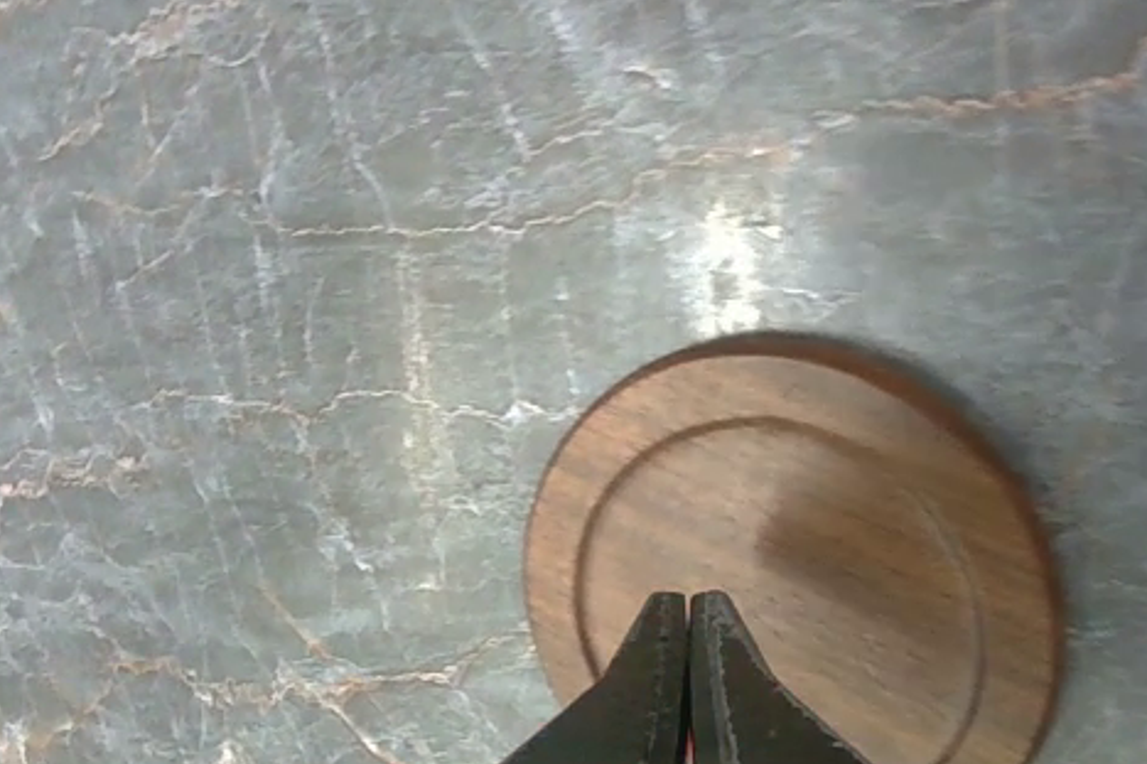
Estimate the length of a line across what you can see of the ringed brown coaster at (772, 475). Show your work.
Real size ≈ 8.4 cm
Edges: (544, 478), (1058, 619)
Apparent size = √((1058 − 544)² + (619 − 478)²) = 533 px
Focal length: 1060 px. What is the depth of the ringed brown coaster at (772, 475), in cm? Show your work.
Distance = focal length × real size ÷ apparent size = 1060 × 8.4 ÷ 533 = 16.7 cm
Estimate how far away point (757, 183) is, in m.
0.16
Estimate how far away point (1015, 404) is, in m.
0.15
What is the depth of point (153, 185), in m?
0.20
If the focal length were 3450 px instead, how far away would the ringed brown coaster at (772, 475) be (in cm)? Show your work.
Distance = focal length × real size ÷ apparent size = 3450 × 8.4 ÷ 533 = 54.4 cm
